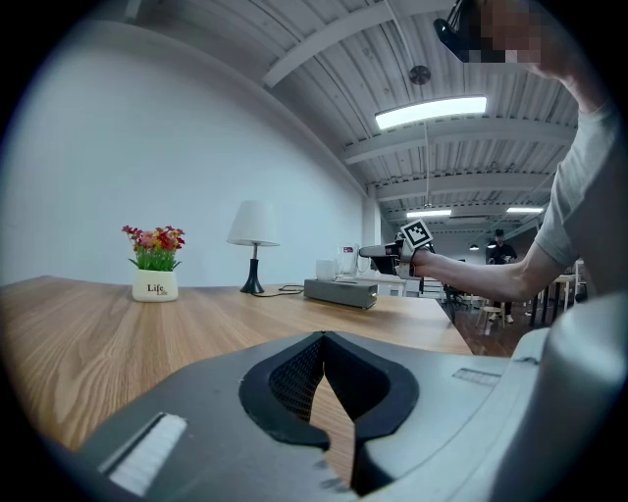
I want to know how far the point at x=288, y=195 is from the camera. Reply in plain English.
Maybe 154.1 cm.
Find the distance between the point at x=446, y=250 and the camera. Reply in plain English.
Depth: 386.1 cm.
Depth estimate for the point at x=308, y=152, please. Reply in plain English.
The point at x=308, y=152 sits about 179.4 cm away.
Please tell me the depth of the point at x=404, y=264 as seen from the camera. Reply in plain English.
I'd say 34.7 cm.
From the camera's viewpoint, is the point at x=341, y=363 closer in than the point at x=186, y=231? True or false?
True.
